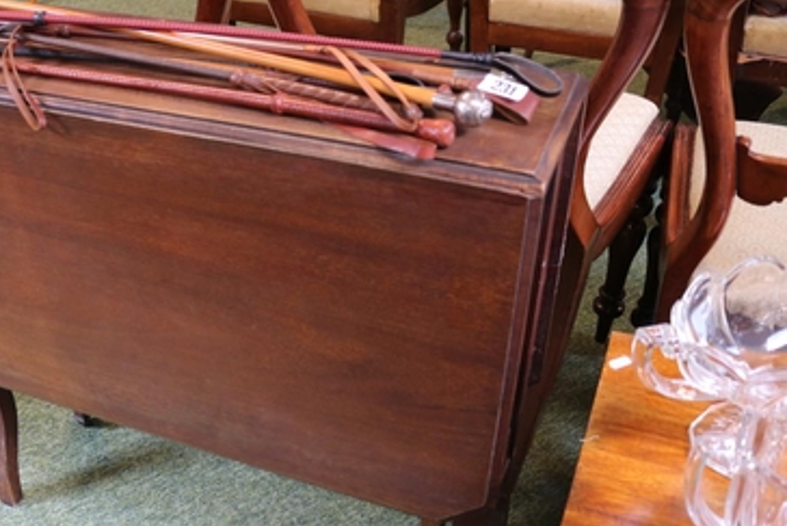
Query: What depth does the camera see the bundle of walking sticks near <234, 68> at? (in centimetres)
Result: 154.5 centimetres
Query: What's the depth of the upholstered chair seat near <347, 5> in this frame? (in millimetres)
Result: 2595 millimetres
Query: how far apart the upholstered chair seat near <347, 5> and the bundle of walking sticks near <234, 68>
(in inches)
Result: 43.6 inches
